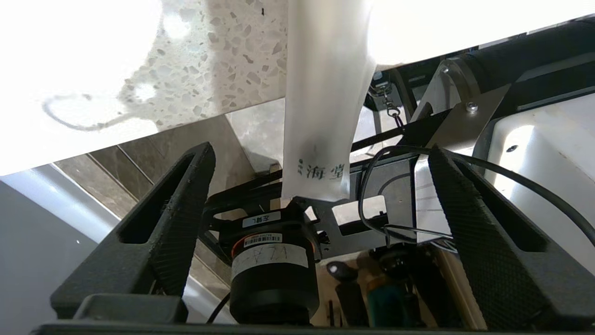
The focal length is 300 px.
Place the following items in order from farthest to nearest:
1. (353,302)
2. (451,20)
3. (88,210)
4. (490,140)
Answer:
1. (353,302)
2. (88,210)
3. (490,140)
4. (451,20)

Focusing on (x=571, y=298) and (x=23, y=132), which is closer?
(x=571, y=298)

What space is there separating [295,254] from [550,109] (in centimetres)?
26.2

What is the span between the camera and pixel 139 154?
60.2 cm

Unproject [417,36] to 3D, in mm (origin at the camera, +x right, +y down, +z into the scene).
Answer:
(47, -52, 120)

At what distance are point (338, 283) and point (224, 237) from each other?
6.693ft

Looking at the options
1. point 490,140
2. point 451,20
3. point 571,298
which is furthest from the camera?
point 490,140

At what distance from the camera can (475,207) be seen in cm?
9.0

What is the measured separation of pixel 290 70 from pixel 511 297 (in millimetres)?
102

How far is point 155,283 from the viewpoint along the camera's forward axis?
0.245 feet

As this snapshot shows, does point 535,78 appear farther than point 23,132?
Yes

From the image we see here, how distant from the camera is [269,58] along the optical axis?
0.121 m

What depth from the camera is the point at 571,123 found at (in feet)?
0.817

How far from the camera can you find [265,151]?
1324mm

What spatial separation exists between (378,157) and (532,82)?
0.174m

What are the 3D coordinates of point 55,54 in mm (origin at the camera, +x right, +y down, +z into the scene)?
(-91, -42, 112)

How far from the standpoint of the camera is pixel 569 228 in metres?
0.252

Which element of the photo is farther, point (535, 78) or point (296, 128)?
point (535, 78)

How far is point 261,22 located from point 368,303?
89.73 inches

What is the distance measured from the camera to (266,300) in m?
0.264

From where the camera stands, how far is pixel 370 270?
2.220 meters

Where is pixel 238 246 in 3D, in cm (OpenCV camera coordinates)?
(-6.0, 7.8, 30.2)

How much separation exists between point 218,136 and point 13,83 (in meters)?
0.943
